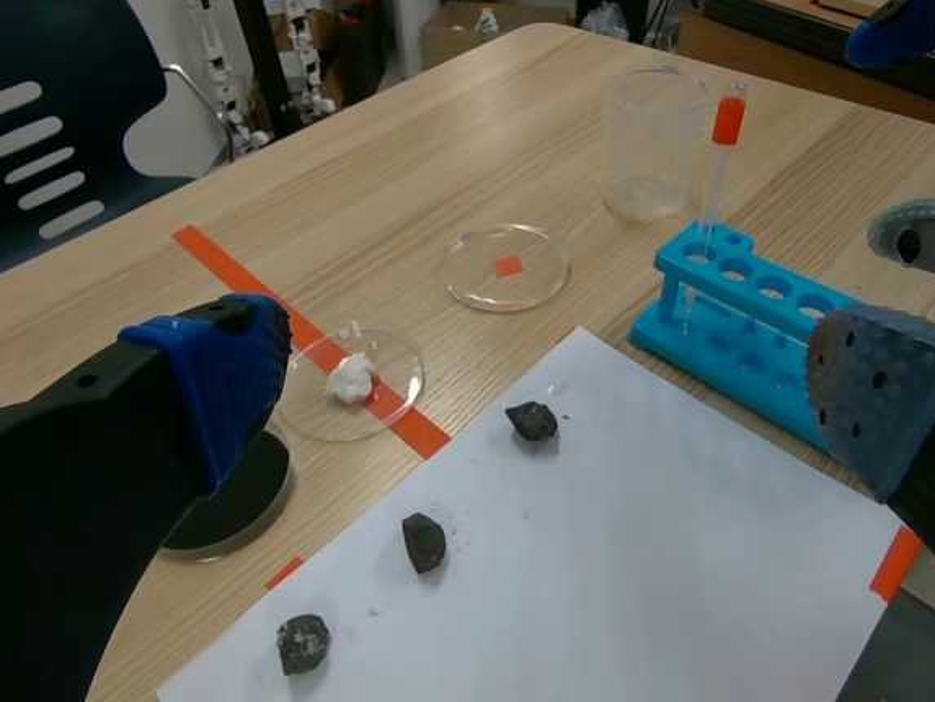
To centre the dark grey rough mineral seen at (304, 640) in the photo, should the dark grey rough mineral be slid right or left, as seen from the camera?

right

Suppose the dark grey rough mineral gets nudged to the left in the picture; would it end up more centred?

no

